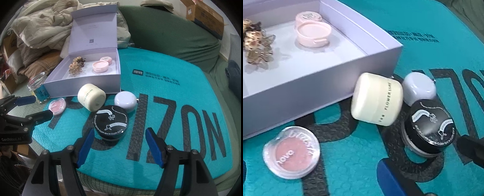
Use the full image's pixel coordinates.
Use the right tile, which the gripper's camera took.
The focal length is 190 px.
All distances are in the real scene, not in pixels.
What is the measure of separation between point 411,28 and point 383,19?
68 mm

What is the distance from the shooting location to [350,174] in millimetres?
173

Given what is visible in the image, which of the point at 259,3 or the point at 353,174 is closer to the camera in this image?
the point at 353,174

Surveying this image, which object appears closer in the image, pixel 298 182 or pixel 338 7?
pixel 298 182

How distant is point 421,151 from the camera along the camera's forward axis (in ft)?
0.64

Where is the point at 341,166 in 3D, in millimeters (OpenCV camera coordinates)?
(-20, 68, 177)

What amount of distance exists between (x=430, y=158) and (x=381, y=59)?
13.2 centimetres

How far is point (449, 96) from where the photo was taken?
11.52 inches

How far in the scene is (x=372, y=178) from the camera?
17.7 centimetres

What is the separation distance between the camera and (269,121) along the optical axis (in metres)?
0.17

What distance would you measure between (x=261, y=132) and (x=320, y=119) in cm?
6.8

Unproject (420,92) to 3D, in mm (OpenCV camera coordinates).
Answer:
(73, -7, 230)

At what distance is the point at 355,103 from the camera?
0.650ft

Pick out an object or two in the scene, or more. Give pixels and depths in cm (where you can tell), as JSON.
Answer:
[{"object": "white round case", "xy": [420, 89], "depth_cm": 23.2}, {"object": "cream jar", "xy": [376, 100], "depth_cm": 18.7}, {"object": "black-lidded jar", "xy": [429, 127], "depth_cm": 19.5}, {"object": "open lilac box", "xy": [306, 87], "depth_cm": 17.5}, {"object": "clear blush compact", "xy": [291, 151]}]

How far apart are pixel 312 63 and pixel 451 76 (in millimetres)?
253

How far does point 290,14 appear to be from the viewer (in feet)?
1.02

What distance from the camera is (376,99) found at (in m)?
0.19

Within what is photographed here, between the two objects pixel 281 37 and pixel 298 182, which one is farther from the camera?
pixel 281 37
